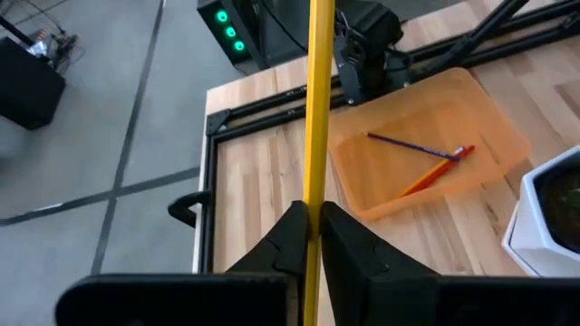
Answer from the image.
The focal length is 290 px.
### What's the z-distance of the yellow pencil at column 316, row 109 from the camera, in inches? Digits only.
3.8

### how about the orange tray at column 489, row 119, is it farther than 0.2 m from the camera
Yes

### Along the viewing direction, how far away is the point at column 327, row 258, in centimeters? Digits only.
9.0

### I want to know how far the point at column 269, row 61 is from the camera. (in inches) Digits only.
75.9

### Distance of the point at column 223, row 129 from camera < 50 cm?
No

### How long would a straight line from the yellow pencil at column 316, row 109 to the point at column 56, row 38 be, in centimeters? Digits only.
489.1

